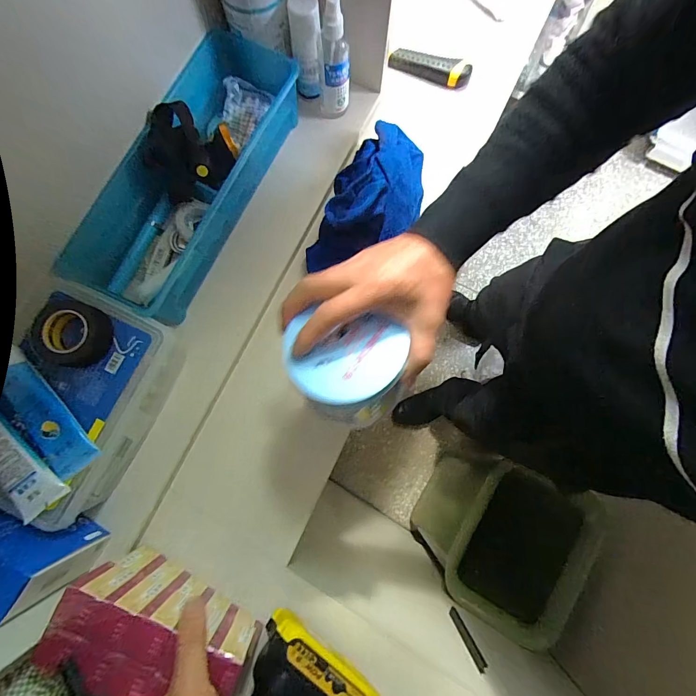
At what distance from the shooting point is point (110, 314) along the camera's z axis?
38.3 centimetres

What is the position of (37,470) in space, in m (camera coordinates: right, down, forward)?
(-0.292, 0.115, 0.345)

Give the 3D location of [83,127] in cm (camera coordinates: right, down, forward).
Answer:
(-45.2, -37.5, 62.7)

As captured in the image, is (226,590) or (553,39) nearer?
(226,590)

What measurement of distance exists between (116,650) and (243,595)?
0.137 meters

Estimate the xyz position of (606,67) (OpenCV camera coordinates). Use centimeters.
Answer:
(18.5, -20.1, 26.3)

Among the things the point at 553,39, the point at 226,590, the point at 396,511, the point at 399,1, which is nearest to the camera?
the point at 226,590

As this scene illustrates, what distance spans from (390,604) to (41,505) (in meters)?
0.437

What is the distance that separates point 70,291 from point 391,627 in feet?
1.738

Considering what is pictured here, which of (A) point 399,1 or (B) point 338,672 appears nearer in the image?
(B) point 338,672

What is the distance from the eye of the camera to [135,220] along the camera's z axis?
1.459 ft

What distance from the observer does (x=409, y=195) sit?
0.452 metres

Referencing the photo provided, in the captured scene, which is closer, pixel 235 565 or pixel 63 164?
pixel 235 565

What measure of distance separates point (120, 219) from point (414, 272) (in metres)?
0.365

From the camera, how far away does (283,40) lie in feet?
1.468

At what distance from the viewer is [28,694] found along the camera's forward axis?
12.79 inches

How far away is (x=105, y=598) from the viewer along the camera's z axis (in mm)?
324

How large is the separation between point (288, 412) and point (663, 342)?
0.363 metres

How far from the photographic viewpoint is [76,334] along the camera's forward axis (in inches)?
14.67

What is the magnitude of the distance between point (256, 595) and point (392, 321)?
36.0 centimetres

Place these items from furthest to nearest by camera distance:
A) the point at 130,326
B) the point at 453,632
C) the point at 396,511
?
the point at 396,511 > the point at 453,632 > the point at 130,326

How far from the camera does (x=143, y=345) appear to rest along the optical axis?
0.378 m

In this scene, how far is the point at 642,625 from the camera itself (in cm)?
62.0
